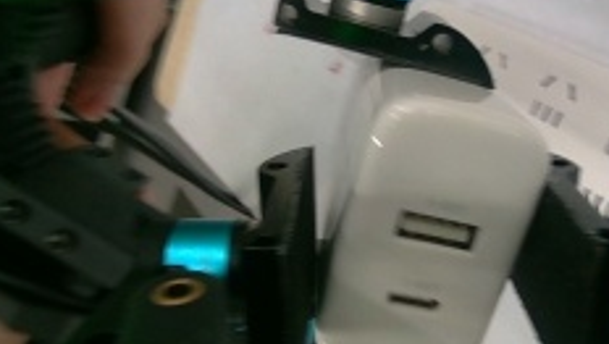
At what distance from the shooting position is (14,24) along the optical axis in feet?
0.389

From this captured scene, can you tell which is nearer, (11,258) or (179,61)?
(11,258)

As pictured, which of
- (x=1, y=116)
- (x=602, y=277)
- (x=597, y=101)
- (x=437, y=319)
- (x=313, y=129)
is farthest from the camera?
(x=313, y=129)

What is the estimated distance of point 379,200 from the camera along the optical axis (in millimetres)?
89

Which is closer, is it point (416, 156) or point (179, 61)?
point (416, 156)

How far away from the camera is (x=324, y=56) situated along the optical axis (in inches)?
16.94

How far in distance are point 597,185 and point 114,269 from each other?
21.8 cm

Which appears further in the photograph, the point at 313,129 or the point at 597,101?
the point at 313,129

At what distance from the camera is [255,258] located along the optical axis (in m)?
0.079

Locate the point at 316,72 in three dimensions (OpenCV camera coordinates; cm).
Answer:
(1.0, -7.6, 43.6)

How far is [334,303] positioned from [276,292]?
0.065 ft

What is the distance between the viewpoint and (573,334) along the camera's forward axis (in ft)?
0.265

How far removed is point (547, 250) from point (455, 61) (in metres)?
0.051

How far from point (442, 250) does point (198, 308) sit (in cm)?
4.3

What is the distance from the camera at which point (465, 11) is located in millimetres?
303

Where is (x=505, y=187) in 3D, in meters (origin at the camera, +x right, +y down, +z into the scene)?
(0.032, 0.002, 0.088)

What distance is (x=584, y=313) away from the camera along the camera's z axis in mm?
78

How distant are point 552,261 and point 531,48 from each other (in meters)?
0.212

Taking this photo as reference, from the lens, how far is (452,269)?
9.3 centimetres

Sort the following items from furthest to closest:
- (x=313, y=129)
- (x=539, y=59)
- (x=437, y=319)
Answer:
(x=313, y=129) → (x=539, y=59) → (x=437, y=319)

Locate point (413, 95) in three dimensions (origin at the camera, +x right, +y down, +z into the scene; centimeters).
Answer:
(1.7, -1.2, 8.5)

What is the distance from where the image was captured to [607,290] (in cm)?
7.5
